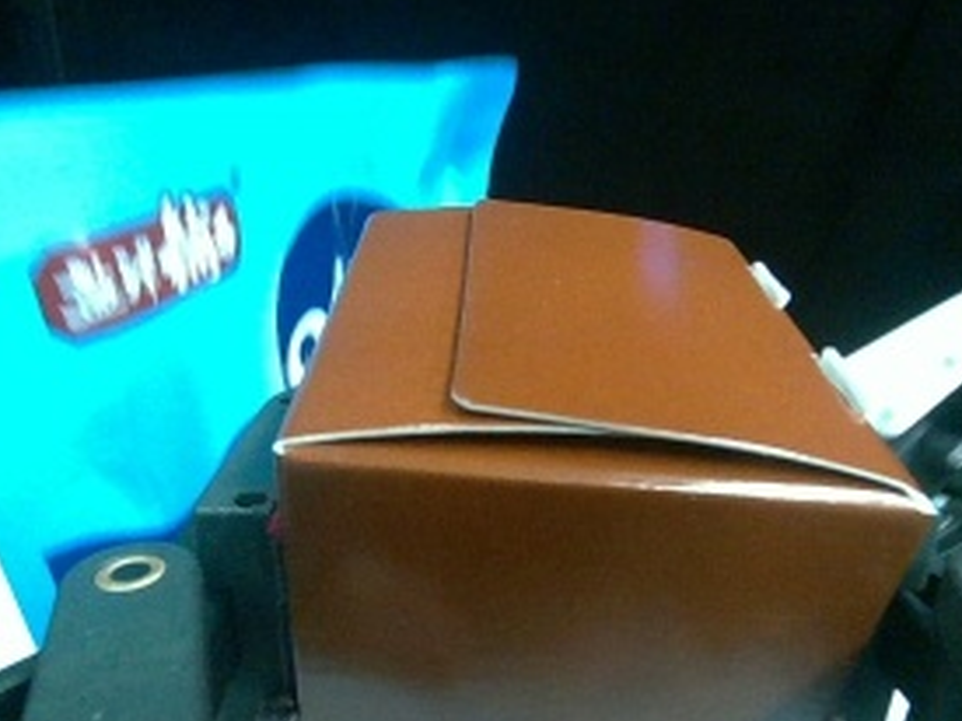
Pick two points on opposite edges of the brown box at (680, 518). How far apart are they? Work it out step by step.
True size ≈ 5.6 cm
Opposite edges: (288, 518), (928, 518)
Size in pixels = 928 − 288 = 640 px
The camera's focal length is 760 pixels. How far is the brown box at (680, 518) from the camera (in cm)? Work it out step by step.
Depth = focal length × true size / size in pixels = 760 × 5.6 / 640 = 6.7 cm
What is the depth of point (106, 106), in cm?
9.6
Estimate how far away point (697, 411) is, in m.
0.071
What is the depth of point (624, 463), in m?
0.066
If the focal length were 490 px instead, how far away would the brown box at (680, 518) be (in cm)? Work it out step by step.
Depth = focal length × true size / size in pixels = 490 × 5.6 / 640 = 4.3 cm
